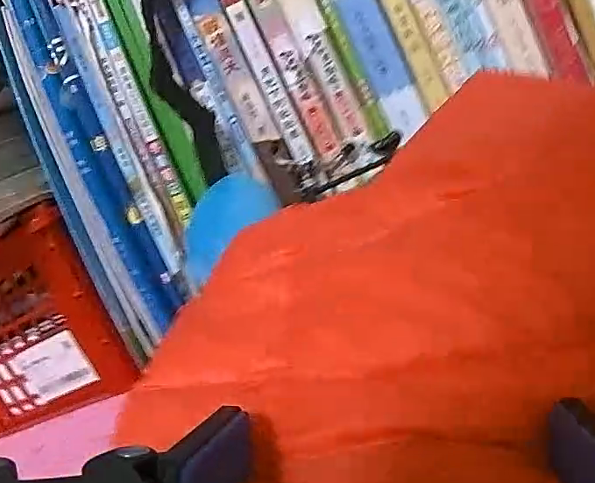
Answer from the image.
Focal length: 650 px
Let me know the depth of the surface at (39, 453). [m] 0.407 meters.
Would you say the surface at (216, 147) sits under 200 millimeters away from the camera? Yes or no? No.
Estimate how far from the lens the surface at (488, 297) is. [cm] 13.6 centimeters.
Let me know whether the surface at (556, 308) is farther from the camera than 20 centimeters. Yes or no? No.
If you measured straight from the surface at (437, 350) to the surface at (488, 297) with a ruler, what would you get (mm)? 16 millimeters.
